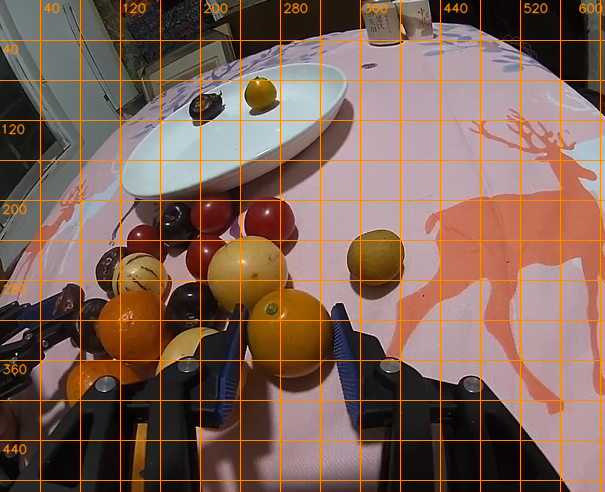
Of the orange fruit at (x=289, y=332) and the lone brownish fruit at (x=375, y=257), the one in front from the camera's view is the orange fruit.
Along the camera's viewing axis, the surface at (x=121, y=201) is 29.1 centimeters out.
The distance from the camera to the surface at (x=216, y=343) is 8.9 centimeters.
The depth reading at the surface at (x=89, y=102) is 106.3 centimeters.
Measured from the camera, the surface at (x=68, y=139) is 103.4 centimeters away.
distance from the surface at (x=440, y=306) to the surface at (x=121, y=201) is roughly 34.2 centimeters
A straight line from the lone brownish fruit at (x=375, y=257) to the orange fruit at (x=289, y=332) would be 5.2 centimeters long.
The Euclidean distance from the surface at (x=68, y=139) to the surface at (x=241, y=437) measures 165.2 centimeters.
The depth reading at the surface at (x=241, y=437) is 10.6 centimeters.
